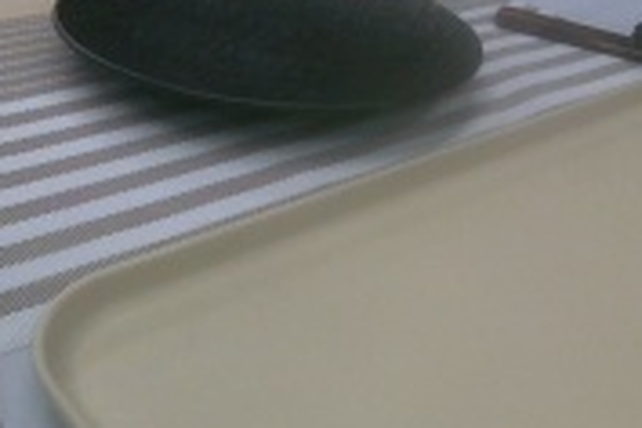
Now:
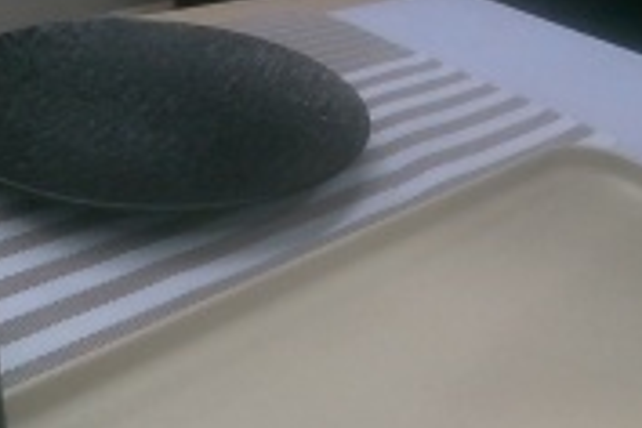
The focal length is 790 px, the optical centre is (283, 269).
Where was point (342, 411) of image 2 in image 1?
[479, 285]
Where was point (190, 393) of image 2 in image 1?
[335, 263]
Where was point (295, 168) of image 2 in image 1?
[413, 84]
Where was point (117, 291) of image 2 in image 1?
[255, 182]
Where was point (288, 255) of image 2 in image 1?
[410, 160]
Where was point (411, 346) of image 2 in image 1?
[537, 237]
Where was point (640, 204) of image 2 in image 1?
out of view
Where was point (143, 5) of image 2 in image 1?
out of view
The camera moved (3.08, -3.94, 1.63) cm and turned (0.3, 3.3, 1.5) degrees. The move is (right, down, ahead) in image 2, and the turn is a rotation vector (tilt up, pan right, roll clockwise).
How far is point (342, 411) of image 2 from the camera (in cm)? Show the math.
In image 1: (479, 285)
Lens distortion: small
Without the rotation = (479, 285) rotated by (-0.3, -3.3, -1.5) degrees = (432, 284)
Disparity in y = 284 − 411 = -127 px
Pixels from centre = 284 − 269 = 15 px
Depth = (focal length × move down − pixels from centre × move ahead) ÷ disparity = (790 × (-3.94) − 15 × 1.63) ÷ (-127) = (-3112.6 − 24.45) ÷ (-127) = -3137.05 ÷ (-127) = 24.7 cm
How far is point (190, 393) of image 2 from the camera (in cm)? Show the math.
In image 1: (335, 263)
Lens distortion: small
Without the rotation = (335, 263) rotated by (-0.3, -3.3, -1.5) degrees = (289, 266)
Disparity in y = 266 − 393 = -127 px
Pixels from centre = 266 − 269 = -3 px
Depth = (focal length × move down − pixels from centre × move ahead) ÷ disparity = (790 × (-3.94) − (-3) × 1.63) ÷ (-127) = (-3112.6 − (-4.89)) ÷ (-127) = -3107.71 ÷ (-127) = 24.5 cm
